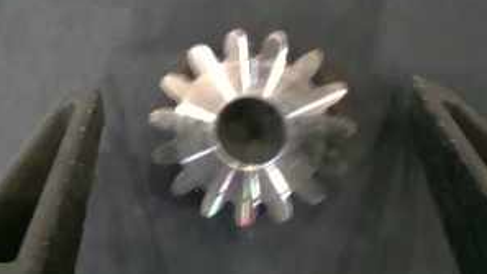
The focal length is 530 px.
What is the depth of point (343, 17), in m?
0.126
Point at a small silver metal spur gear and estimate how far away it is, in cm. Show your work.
Location: (253, 125)
Opposite edges: (208, 215), (286, 41)
Size in the image = √((286 − 208)² + (215 − 41)²) = 191 px
Real size ≈ 4.3 cm
Depth = focal length × real size ÷ size in the image = 530 × 4.3 ÷ 191 = 11.9 cm
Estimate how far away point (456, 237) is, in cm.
9.9
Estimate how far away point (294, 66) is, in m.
0.115
